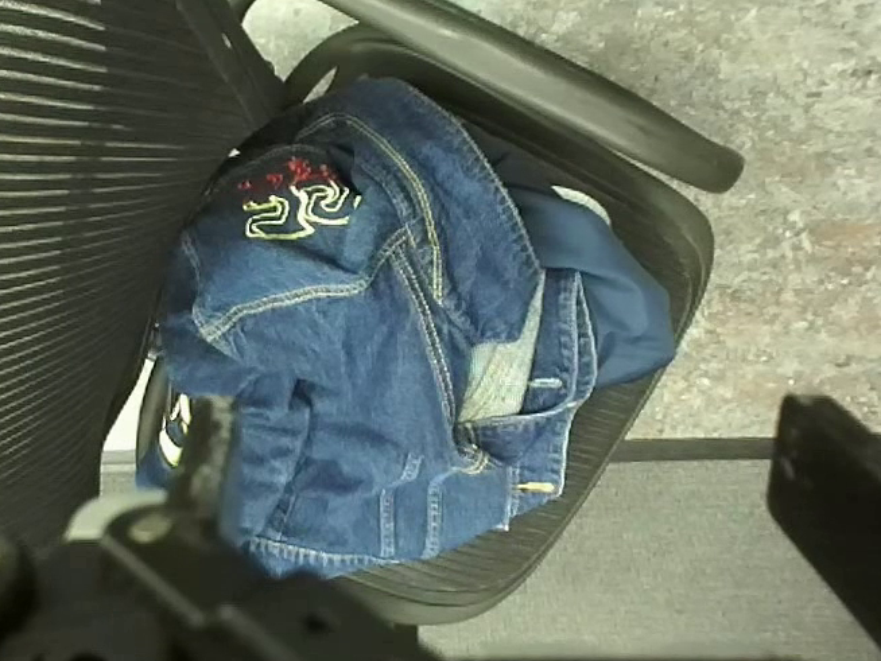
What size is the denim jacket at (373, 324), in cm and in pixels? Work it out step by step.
True span ≈ 41.1 cm
Endpoints: (296, 110), (454, 546)
Apparent span = √((454 - 296)² + (546 - 110)²) = 464 px
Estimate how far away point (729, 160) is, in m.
0.657
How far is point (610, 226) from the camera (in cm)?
80.7
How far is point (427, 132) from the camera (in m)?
0.693
